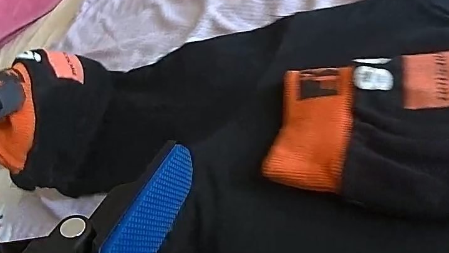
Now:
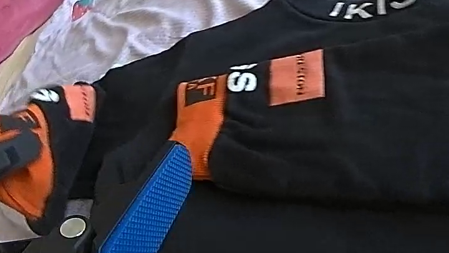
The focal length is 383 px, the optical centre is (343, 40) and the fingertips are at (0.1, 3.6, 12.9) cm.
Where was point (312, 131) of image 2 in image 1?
out of view
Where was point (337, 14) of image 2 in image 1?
out of view
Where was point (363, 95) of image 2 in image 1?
out of view
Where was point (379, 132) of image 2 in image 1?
out of view
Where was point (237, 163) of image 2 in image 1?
[373, 174]
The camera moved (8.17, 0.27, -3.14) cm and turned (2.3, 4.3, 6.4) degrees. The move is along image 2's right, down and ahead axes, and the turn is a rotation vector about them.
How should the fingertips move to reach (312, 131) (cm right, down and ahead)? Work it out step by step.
Same point in image 1: out of view, so can't triangulate
Depth by eye: about 24.8 cm
Right of the camera = (x - centre x) * depth / focal length = (312 - 343) * 24.8 / 383 = -2.0 cm
Down from the camera = (y - centre y) * depth / focal length = (131 - 40) * 24.8 / 383 = 5.9 cm
Offset = (right, down, depth) - fingertips = (-2.0, 5.9, 24.8) - (0.1, 3.6, 12.9) = (-2.1, 2.3, 11.9) cm
If I closed now, would that point be between the fingertips? no
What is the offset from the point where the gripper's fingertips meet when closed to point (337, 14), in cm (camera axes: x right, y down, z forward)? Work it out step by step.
Same point in image 1: out of view, so can't triangulate
Depth by eye: about 32.9 cm
Right of the camera = (x - centre x) * depth / focal length = (337 - 343) * 32.9 / 383 = -0.5 cm
Down from the camera = (y - centre y) * depth / focal length = (14 - 40) * 32.9 / 383 = -2.2 cm
Offset = (right, down, depth) - fingertips = (-0.5, -2.2, 32.9) - (0.1, 3.6, 12.9) = (-0.6, -5.8, 20.0) cm
If I closed now, would that point be between the fingertips? no
